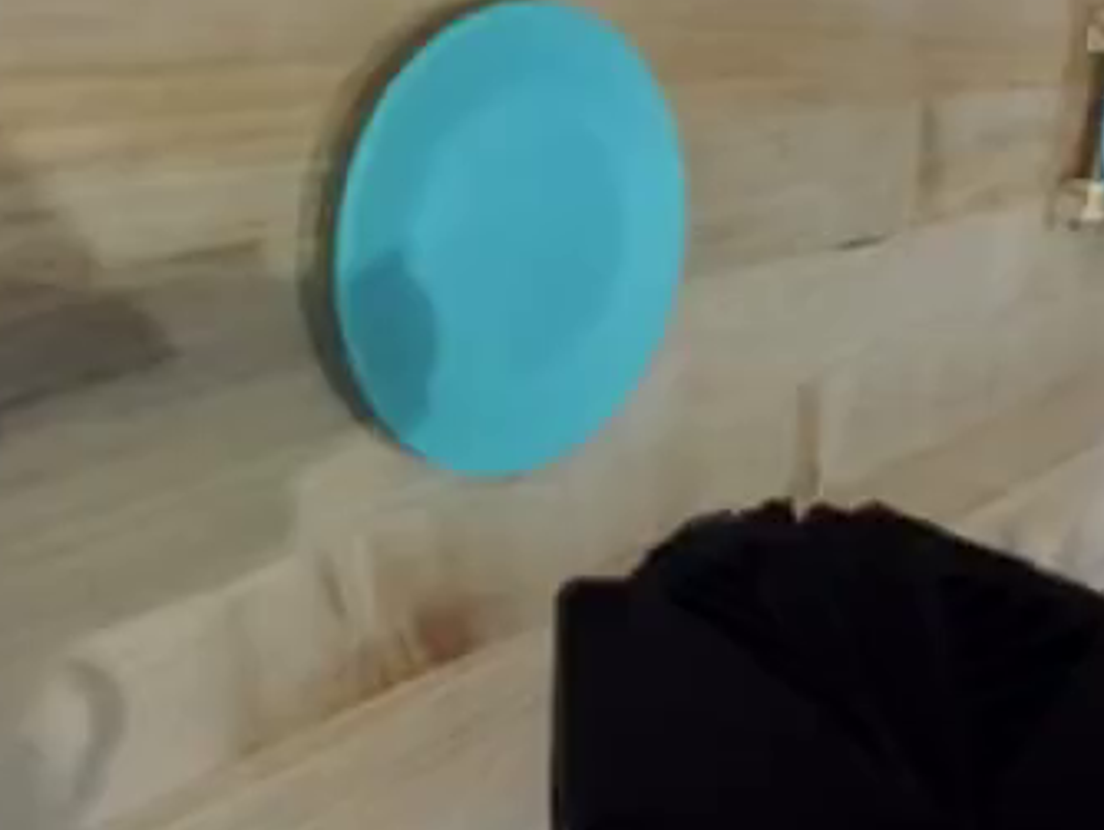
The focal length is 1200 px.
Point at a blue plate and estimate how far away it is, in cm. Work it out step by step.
Position in the image: (513, 196)
Edges: (509, 1), (509, 471)
Span in the image = 471 - 1 = 470 px
True span ≈ 11.2 cm
Distance = focal length · true span / span in the image = 1200 · 11.2 / 470 = 28.6 cm
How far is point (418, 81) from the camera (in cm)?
25.8
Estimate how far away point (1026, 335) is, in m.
0.53
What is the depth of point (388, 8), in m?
0.26
